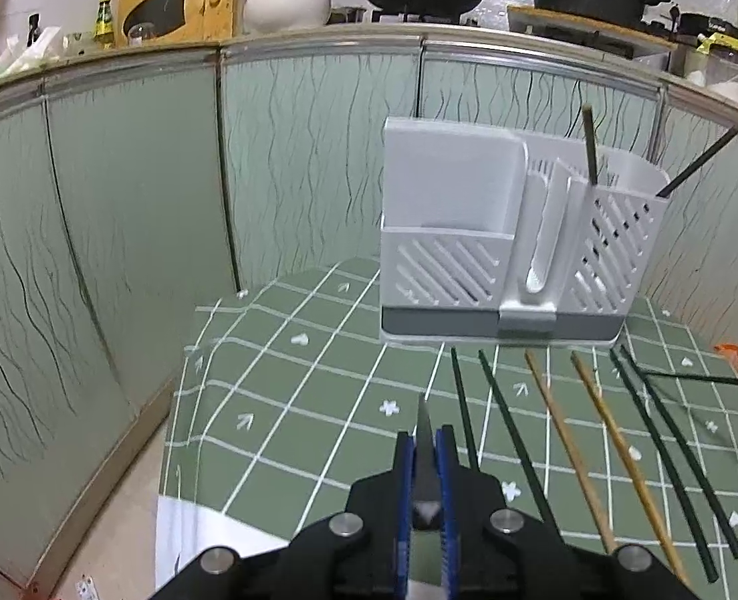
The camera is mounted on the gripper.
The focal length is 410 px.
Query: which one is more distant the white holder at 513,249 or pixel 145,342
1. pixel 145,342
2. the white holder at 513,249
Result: 1
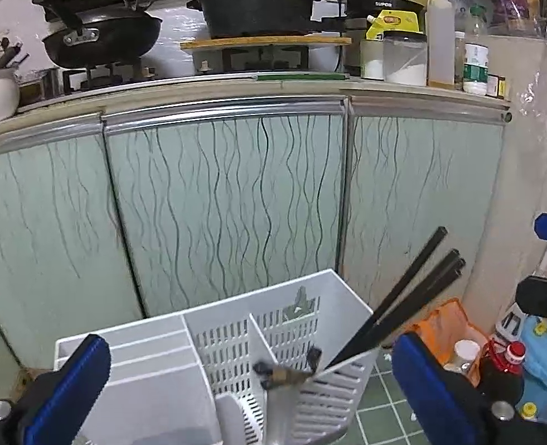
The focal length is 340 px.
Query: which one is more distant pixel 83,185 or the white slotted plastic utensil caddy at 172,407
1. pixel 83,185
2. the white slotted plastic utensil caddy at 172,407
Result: 1
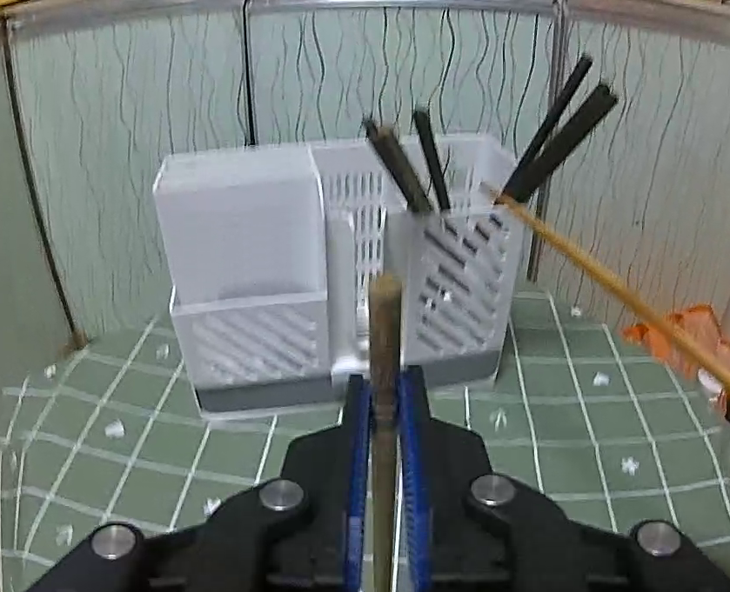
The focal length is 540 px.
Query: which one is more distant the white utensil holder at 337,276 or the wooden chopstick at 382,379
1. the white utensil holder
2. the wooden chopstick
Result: 1
